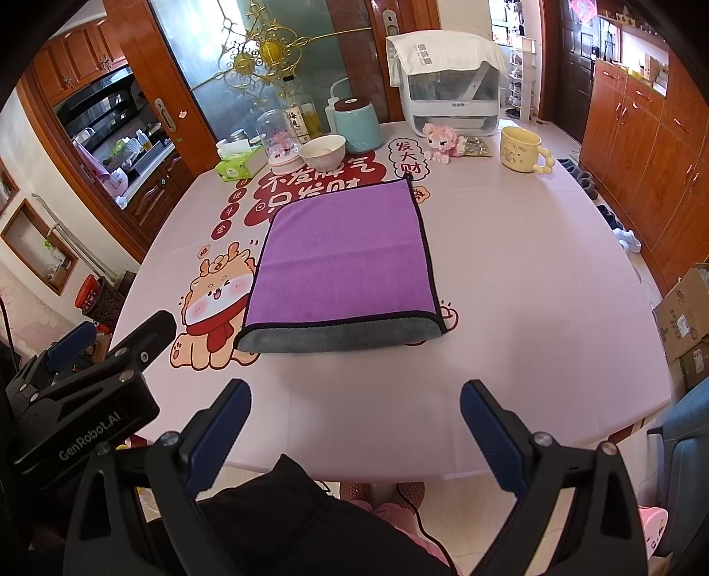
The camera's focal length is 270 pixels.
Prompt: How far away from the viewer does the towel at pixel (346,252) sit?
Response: Around 43.3 cm

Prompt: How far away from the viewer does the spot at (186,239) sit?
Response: Around 58.9 cm

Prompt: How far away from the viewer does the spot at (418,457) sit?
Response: Around 26.3 cm

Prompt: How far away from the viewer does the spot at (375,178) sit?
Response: Around 53.6 cm

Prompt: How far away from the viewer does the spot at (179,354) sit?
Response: Around 40.4 cm

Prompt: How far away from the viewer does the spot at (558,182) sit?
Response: Around 43.6 cm

